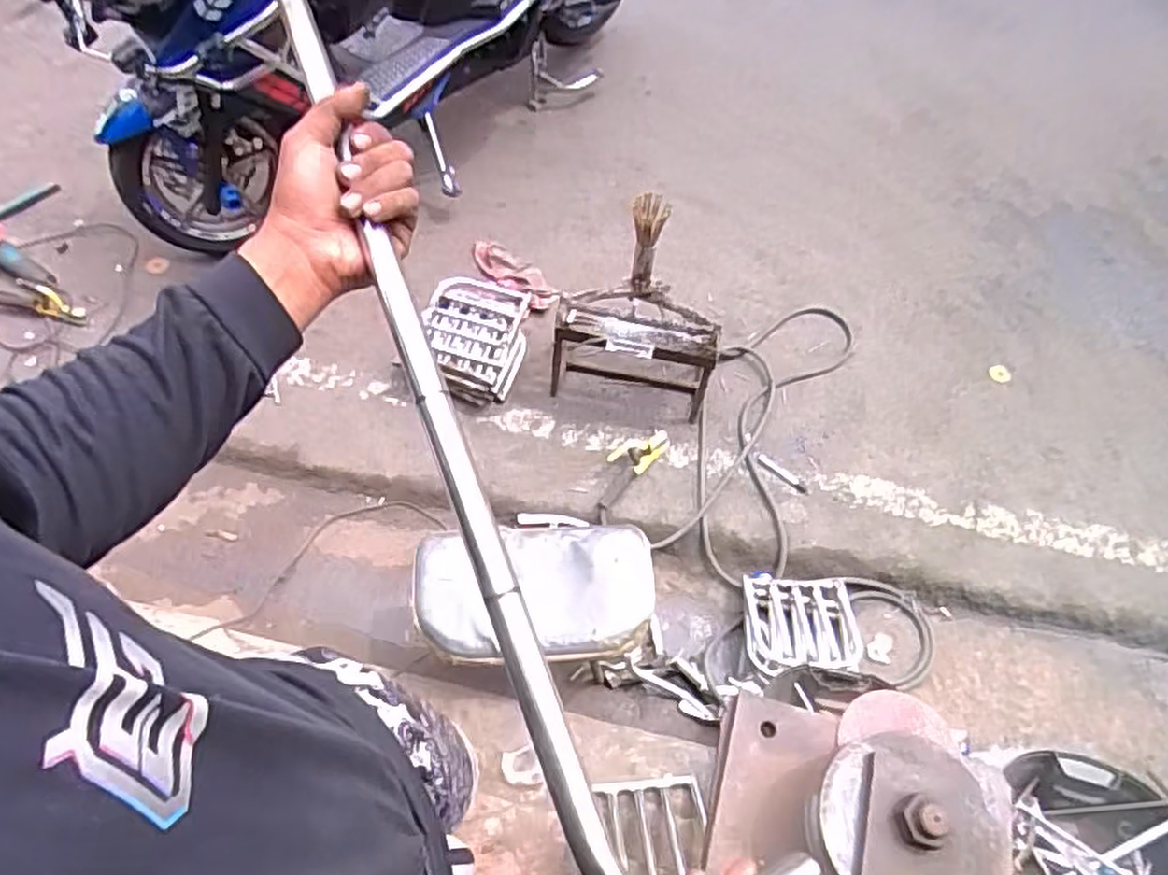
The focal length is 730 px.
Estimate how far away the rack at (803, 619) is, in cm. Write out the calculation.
Opposite edges: (743, 625), (858, 625)
Real span: about 26.0 cm
Span in the image = 858 - 743 = 115 px
Distance from the camera = focal length * real span / span in the image = 730 * 26.0 / 115 = 165.0 cm
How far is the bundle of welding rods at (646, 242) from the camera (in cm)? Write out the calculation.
Opposite edges: (657, 192), (632, 290)
Real span: about 24.0 cm
Span in the image = sqrt((657 - 632)^2 + (290 - 192)^2) = 101 px
Distance from the camera = focal length * real span / span in the image = 730 * 24.0 / 101 = 173.5 cm
